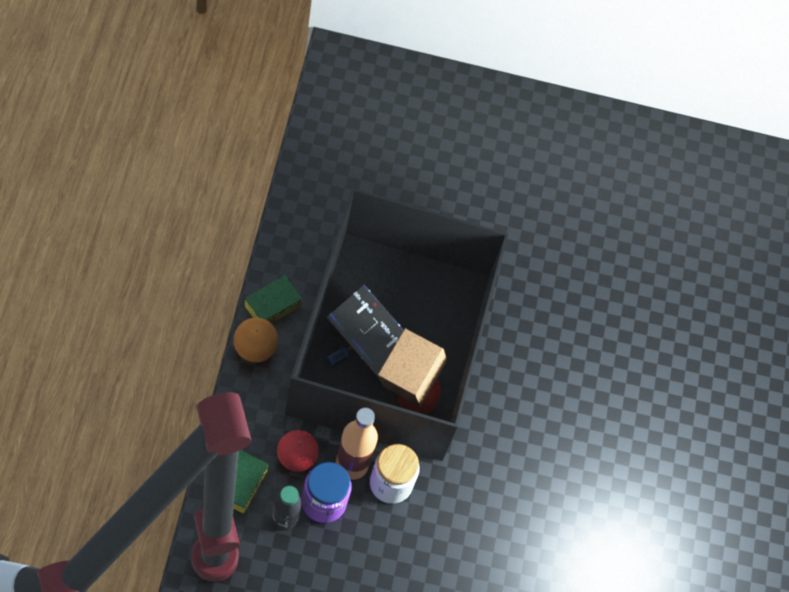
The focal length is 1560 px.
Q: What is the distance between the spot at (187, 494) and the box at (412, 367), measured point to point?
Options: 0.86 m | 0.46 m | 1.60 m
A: 0.46 m
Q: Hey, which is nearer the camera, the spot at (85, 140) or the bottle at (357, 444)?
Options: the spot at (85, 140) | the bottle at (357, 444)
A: the bottle at (357, 444)
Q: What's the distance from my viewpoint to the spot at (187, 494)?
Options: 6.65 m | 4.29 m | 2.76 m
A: 2.76 m
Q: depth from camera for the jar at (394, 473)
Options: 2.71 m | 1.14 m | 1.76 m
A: 2.71 m
